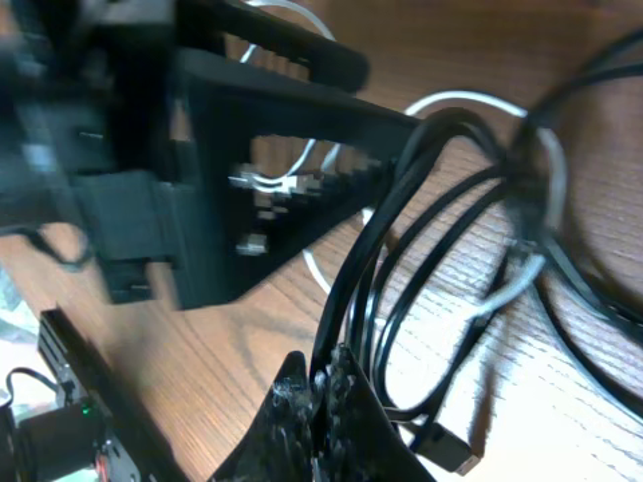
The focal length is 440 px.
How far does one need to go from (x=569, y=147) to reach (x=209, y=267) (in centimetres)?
14.5

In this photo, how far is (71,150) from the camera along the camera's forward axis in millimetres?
91

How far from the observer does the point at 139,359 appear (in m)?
0.41

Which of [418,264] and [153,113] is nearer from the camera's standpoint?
[153,113]

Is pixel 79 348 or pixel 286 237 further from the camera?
pixel 79 348

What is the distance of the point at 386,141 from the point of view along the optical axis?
12.7 cm

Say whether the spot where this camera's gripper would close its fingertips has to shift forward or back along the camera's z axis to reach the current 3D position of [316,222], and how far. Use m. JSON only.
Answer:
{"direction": "forward", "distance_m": 0.034}

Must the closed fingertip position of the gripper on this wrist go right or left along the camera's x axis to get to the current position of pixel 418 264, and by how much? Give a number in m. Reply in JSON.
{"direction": "right", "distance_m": 0.050}

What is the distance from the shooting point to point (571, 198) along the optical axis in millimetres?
170

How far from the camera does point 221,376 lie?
32.6 centimetres

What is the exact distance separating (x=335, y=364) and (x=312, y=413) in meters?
0.01

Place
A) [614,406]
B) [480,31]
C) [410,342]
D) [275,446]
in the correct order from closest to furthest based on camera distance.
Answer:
[275,446] < [614,406] < [480,31] < [410,342]

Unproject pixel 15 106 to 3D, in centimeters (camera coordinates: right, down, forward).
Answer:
(-7.6, -3.3, 10.4)

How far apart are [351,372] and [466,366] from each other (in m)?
0.13

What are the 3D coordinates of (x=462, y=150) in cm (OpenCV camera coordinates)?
(6.3, -4.1, 19.7)

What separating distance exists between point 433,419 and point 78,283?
1.507 feet

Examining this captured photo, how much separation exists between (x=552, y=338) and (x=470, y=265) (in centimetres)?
4.3

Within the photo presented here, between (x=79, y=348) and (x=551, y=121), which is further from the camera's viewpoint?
(x=79, y=348)

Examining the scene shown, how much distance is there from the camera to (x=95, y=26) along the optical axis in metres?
0.10

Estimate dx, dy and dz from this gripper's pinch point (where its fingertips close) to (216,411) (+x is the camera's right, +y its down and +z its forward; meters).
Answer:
(-0.079, 0.098, 0.239)

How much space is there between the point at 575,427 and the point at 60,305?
0.58 meters

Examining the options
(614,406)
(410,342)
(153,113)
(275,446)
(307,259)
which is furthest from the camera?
(307,259)

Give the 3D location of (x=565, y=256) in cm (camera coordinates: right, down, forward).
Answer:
(9.6, 0.6, 17.2)

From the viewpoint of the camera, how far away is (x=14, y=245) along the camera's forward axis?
0.69 meters

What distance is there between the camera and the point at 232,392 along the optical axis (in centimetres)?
31.8

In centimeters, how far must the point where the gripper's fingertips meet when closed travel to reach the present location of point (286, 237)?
4.7

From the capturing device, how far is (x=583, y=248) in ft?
0.55
